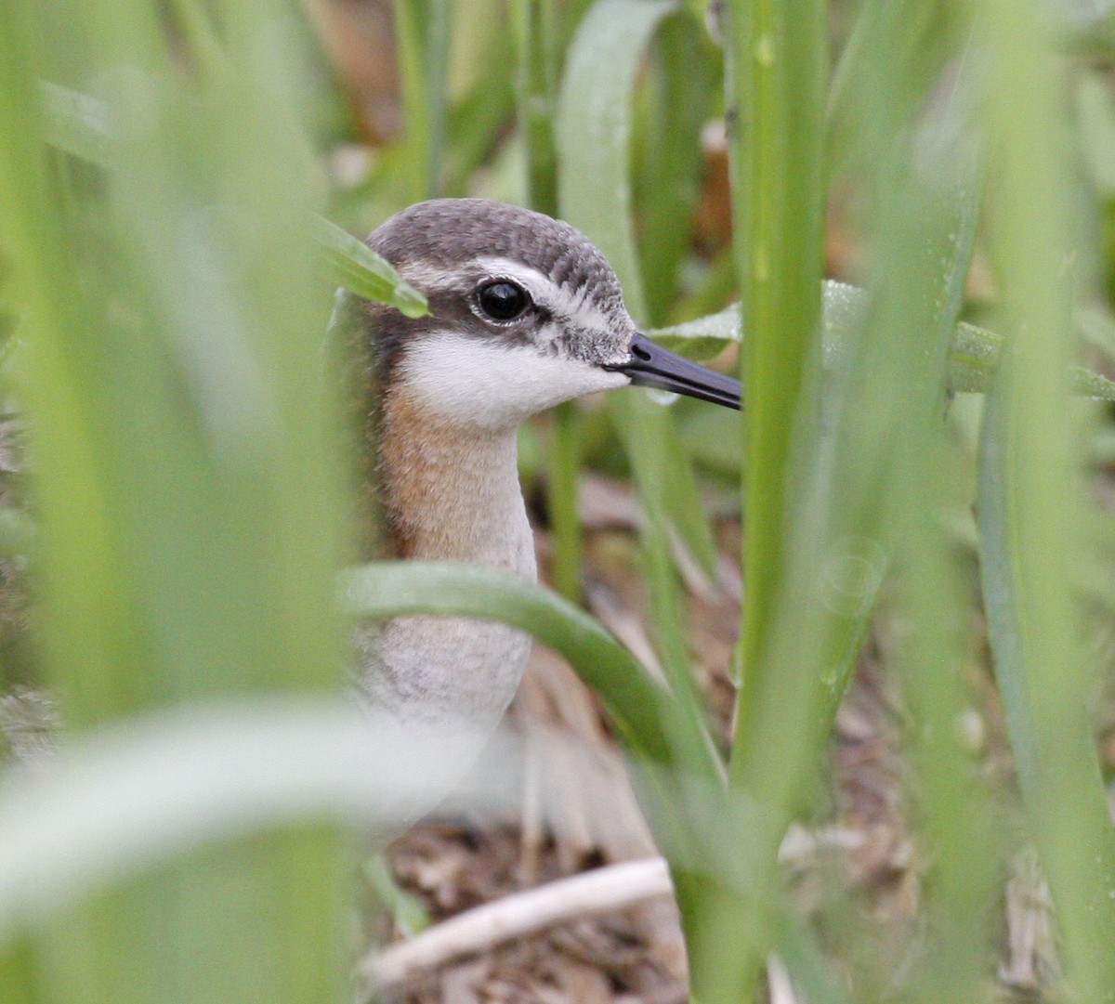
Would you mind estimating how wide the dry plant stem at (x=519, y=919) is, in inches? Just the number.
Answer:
0.2
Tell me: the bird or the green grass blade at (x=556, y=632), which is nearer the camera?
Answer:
green grass blade
